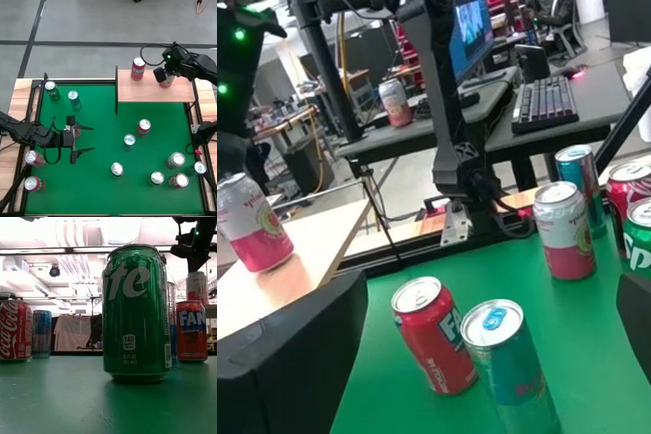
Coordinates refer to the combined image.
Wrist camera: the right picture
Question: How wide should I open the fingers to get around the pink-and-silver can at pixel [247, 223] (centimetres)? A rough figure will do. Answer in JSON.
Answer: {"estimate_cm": 6}

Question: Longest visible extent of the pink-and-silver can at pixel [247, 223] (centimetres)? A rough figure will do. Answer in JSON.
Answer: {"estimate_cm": 13}

